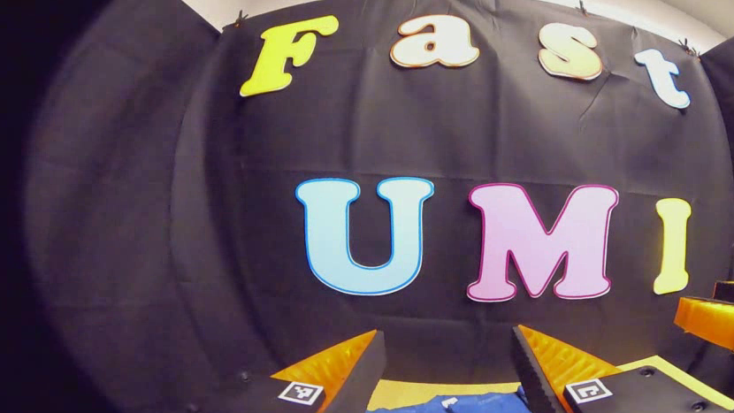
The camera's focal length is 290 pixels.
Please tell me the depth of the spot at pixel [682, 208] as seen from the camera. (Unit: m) 0.355 m
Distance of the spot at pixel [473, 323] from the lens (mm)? 606 mm
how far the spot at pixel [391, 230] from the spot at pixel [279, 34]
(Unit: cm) 84.0 cm
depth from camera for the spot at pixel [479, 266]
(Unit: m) 0.595 m
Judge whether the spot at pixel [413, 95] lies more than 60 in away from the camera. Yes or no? no
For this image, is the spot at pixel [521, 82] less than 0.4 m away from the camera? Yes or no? no
